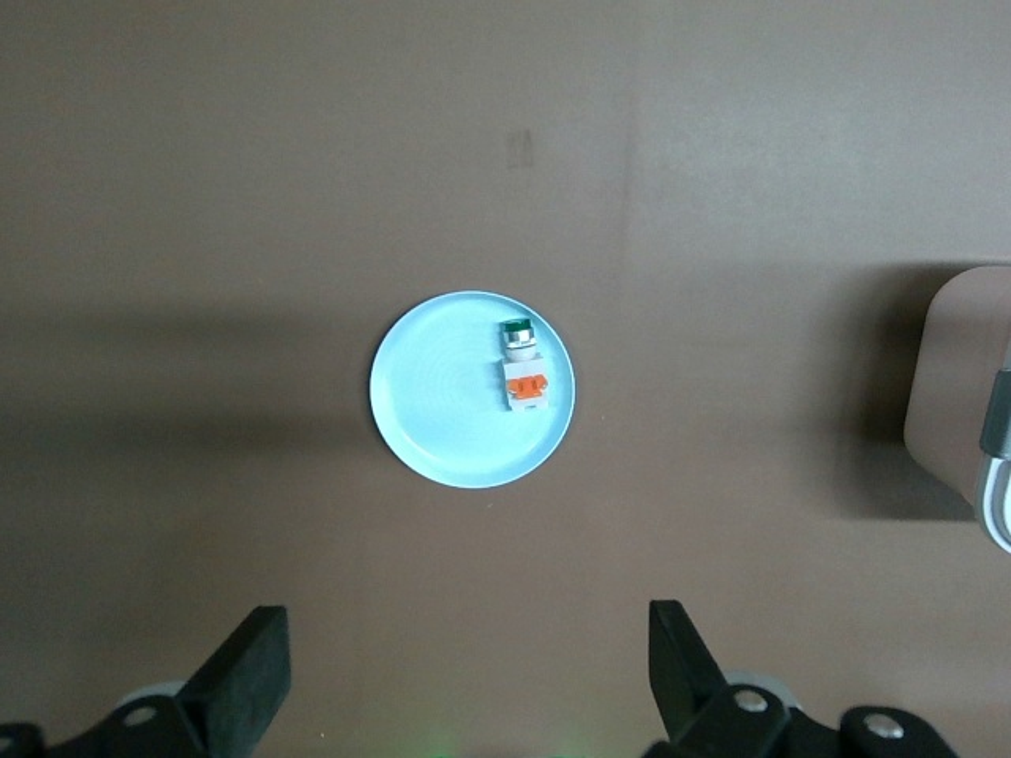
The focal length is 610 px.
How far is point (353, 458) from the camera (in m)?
0.581
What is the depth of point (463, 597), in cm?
62.3
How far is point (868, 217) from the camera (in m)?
0.539
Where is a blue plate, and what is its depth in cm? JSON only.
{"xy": [447, 422], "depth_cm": 57.1}
